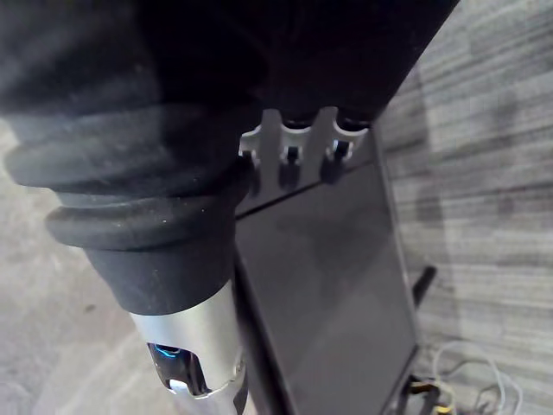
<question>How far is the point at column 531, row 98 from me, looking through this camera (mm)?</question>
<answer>482 mm</answer>
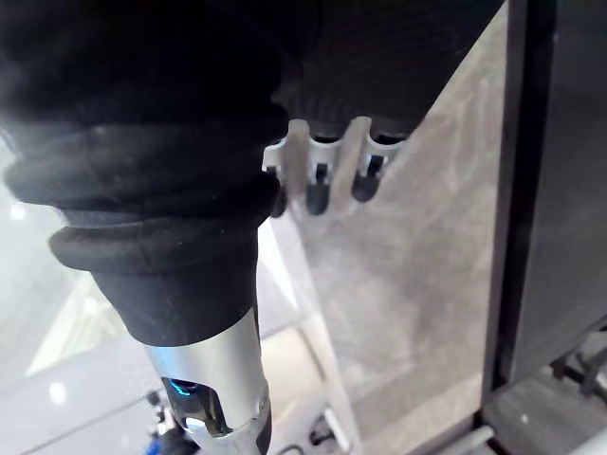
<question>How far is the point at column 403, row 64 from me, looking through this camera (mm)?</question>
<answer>70 mm</answer>
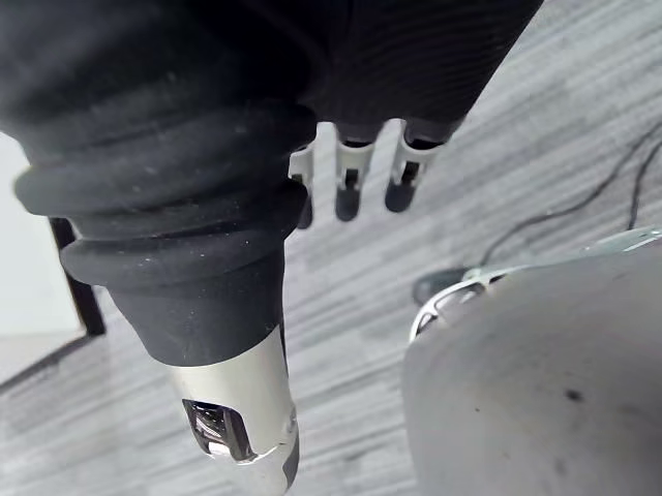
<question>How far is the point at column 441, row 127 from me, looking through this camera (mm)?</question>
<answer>102 mm</answer>
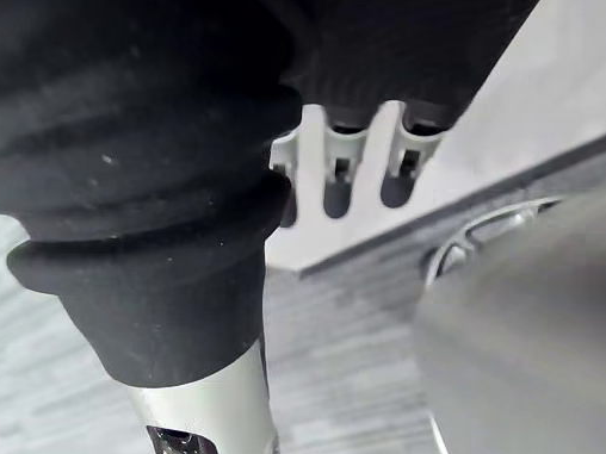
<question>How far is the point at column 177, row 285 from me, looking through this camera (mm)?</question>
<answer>61 mm</answer>
